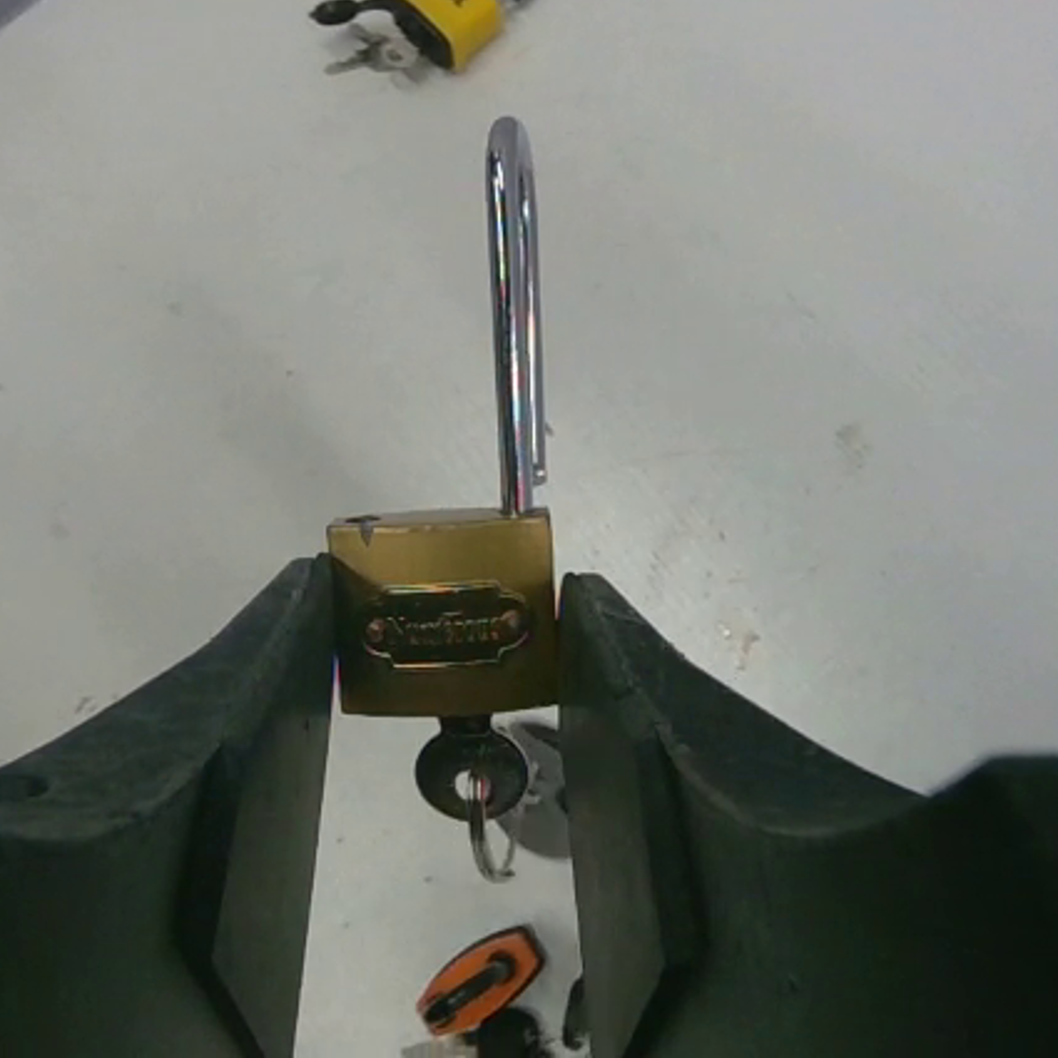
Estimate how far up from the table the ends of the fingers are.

11.9 inches

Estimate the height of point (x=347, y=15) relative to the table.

0.7 inches

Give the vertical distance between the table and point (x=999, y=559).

0.0 inches

